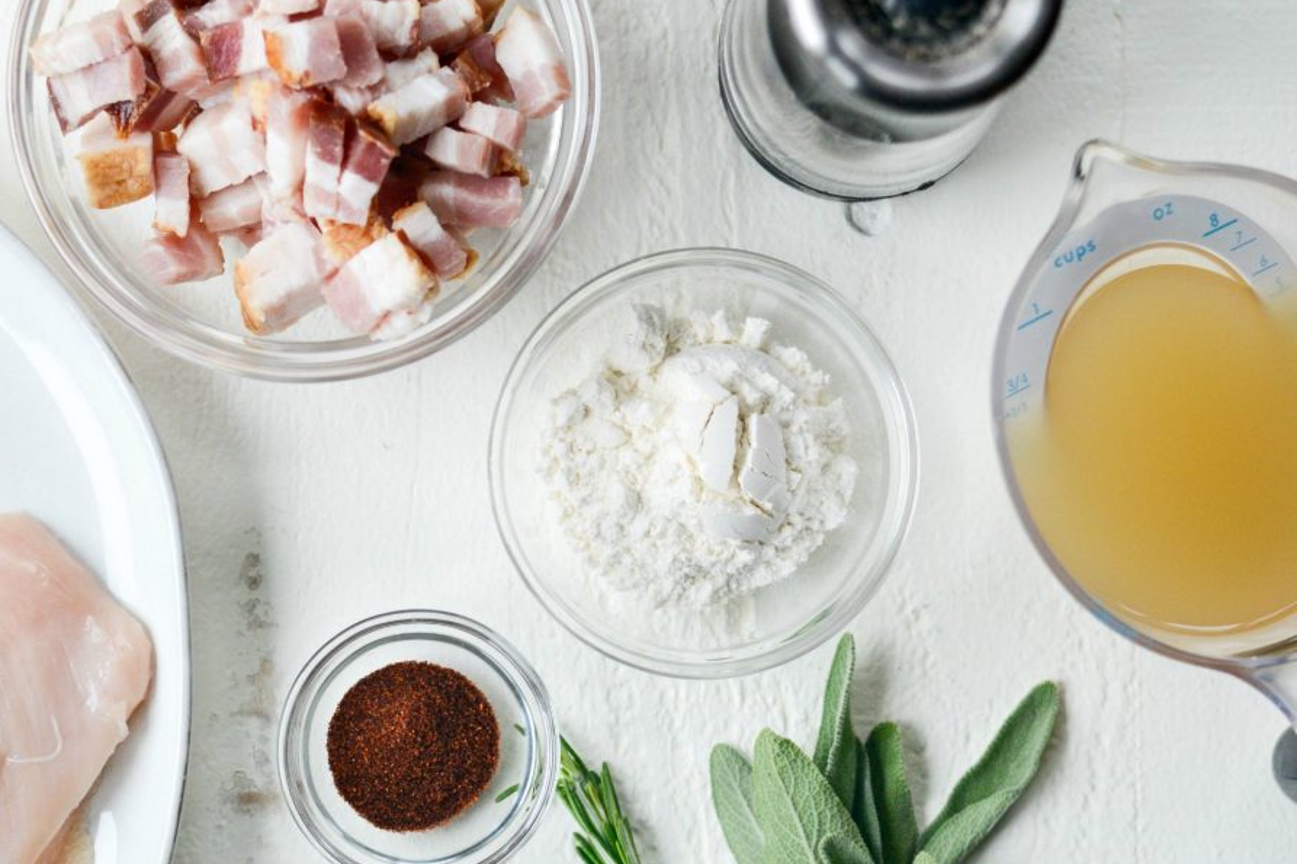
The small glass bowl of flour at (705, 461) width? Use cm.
9.1 cm
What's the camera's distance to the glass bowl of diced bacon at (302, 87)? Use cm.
50.4 cm
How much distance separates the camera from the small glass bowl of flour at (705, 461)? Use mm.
522 mm
